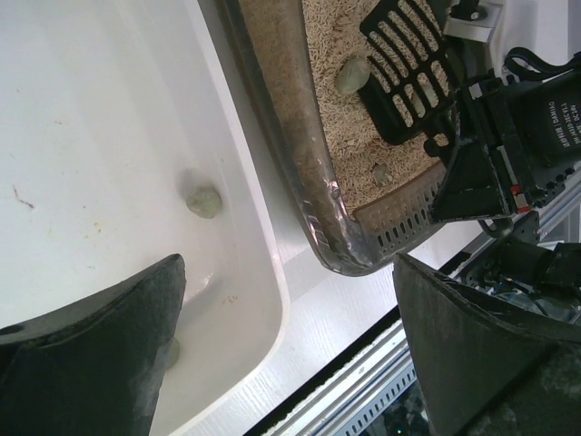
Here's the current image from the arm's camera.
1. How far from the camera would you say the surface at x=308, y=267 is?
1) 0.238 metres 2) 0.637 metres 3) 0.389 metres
3)
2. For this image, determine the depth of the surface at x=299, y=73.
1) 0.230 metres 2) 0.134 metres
1)
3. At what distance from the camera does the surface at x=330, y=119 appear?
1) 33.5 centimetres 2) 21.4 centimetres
1)
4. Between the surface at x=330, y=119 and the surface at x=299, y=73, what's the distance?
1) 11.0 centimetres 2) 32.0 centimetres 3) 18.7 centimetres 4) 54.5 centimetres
1)
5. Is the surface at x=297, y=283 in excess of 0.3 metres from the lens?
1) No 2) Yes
2)
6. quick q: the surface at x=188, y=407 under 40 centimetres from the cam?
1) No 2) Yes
2)
